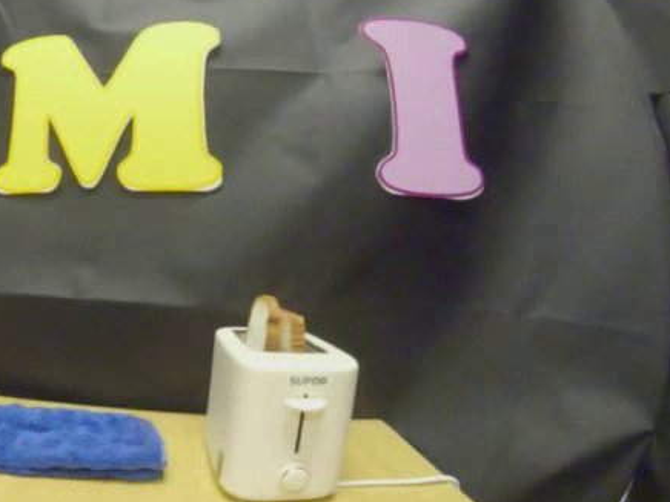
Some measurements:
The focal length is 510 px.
**Question:** Guess how far the towel is from the lens. (in cm) Leave out the unit.
**Answer:** 42

**Question:** Tell me how far into the scene point x=332, y=379 sits, measured from the camera. (in cm) Leave out the unit.
**Answer:** 42

**Question:** Where along the depth axis is point x=25, y=89, counting from the camera, in cm? Leave out the unit.
**Answer:** 63

